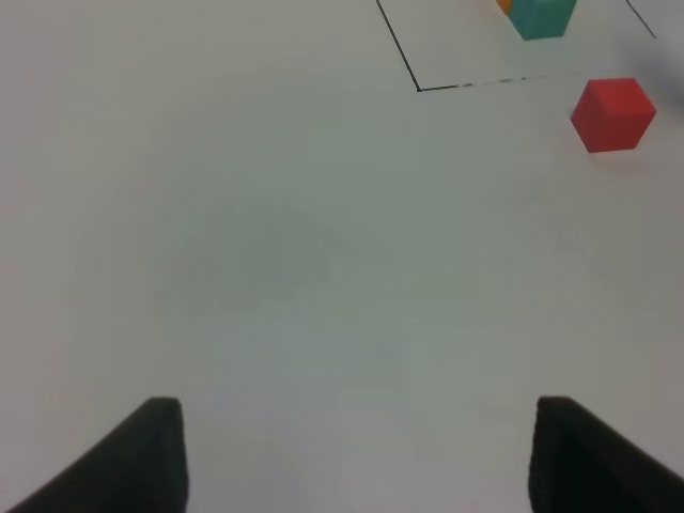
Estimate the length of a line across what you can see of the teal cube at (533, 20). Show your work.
Physical span ~ 4.9 cm
Edge pixels: (511, 20), (569, 20)
Span in pixels = 569 - 511 = 58 px
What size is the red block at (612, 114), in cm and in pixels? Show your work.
Physical span ~ 6.0 cm
Edge pixels: (572, 117), (655, 111)
Span in pixels = sqrt((655 - 572)**2 + (117 - 111)**2) = 83 px
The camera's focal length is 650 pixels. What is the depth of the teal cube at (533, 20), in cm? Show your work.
Distance = focal length * physical span / span in pixels = 650 * 4.9 / 58 = 54.9 cm
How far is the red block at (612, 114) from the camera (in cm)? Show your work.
Distance = focal length * physical span / span in pixels = 650 * 6.0 / 83 = 47.0 cm
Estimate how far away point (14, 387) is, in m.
0.355
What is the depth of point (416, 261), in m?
0.426
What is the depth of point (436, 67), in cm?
54.8
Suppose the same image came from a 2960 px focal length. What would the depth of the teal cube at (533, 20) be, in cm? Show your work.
Distance = focal length * physical span / span in pixels = 2960 * 4.9 / 58 = 250.1 cm
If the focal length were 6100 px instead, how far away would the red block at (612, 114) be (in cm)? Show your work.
Distance = focal length * physical span / span in pixels = 6100 * 6.0 / 83 = 441.0 cm
